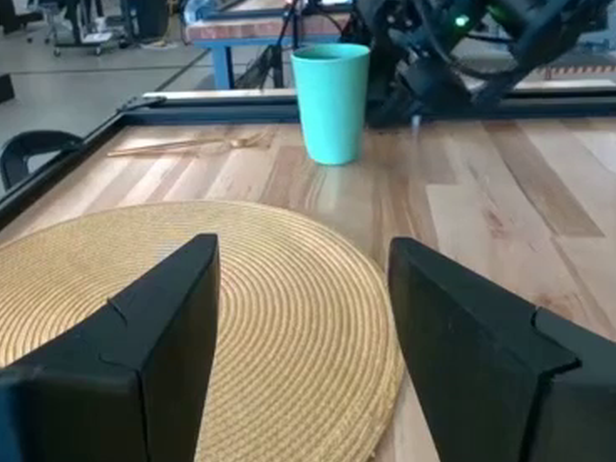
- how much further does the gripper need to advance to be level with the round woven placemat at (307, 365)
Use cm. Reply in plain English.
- Depth-wise, along the approach, the round woven placemat at (307, 365) lies in front of the fingers by 16.9 centimeters.
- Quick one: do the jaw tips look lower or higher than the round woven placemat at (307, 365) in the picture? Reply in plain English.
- The jaw tips are higher in the picture.
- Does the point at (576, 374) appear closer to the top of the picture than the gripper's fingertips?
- No.
